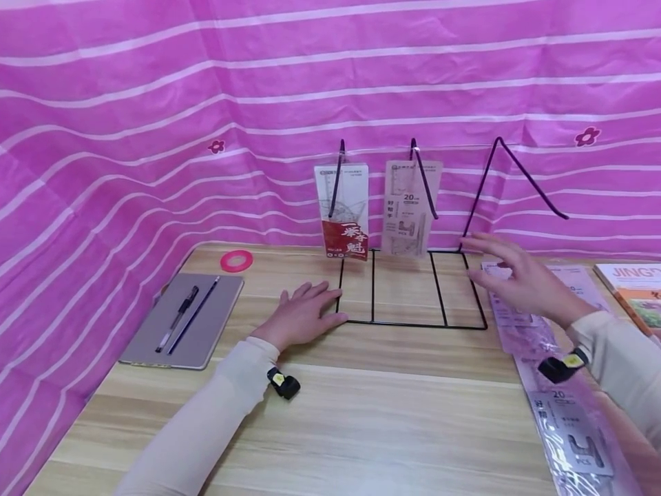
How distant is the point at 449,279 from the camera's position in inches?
24.72

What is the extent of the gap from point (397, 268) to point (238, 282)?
32.3 centimetres

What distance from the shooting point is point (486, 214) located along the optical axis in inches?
23.03

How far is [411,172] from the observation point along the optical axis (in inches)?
19.45

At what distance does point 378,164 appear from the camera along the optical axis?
0.54m

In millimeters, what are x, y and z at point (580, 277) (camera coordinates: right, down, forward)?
(465, 62, 604)

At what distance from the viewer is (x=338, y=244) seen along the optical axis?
598 mm

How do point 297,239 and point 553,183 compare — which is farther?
point 297,239

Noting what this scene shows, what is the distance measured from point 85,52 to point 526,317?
732 millimetres

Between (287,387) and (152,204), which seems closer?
(287,387)

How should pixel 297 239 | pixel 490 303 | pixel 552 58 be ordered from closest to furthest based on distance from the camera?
pixel 552 58
pixel 490 303
pixel 297 239

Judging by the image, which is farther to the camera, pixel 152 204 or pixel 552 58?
pixel 152 204

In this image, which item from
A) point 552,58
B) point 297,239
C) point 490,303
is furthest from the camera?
point 297,239

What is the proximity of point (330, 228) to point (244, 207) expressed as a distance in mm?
204

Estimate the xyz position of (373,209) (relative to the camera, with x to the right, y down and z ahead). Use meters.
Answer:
(0.083, -0.083, 0.620)

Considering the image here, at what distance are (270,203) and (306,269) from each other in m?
0.17

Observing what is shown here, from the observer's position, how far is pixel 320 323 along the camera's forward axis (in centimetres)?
51.0

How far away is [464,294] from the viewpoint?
1.957ft

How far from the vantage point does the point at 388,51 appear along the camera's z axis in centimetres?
42.8

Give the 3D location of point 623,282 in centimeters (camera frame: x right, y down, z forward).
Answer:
(52.9, 6.9, 58.8)

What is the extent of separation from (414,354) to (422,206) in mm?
264

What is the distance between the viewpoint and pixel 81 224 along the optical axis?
1.483 ft

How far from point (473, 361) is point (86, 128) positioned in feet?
2.11
